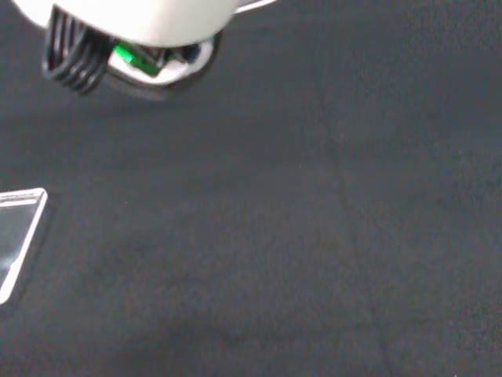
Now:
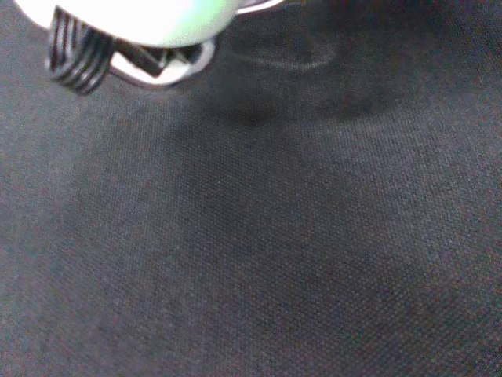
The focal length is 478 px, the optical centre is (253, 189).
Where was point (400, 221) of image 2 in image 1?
out of view
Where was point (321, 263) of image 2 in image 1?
out of view
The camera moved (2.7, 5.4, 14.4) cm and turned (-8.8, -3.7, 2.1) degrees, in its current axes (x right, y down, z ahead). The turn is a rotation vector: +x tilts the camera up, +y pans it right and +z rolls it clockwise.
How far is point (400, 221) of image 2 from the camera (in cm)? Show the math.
Same point in image 1: out of view, so can't triangulate
Depth ≈ 9.8 cm
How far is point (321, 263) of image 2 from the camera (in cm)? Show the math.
Same point in image 1: out of view, so can't triangulate
Depth ≈ 9.6 cm
